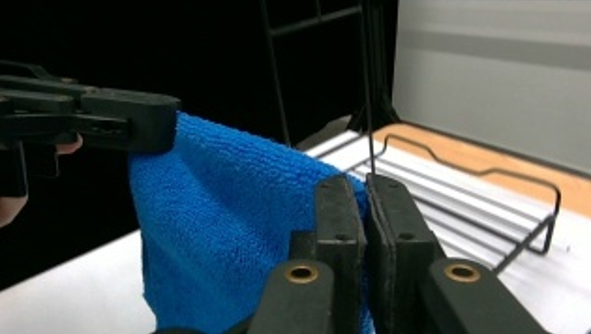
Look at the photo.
Prompt: Compare the depth of the surface at (531,214) and the surface at (492,34). Which is farther?
Response: the surface at (492,34)

Prompt: Compare the depth of the surface at (68,128) and the surface at (552,47). Which is farther?
Response: the surface at (552,47)

Prompt: Compare the depth of the surface at (545,184) and the surface at (299,331). Which is farther?
Response: the surface at (545,184)

Prompt: Depth to the surface at (394,53), please.
Response: 165.6cm

Prompt: How distant is the surface at (545,184) from the surface at (394,53)?
Response: 132.2cm

Prompt: How much distance lies between the surface at (68,128) and the surface at (299,331), point to point?
Response: 16.5cm

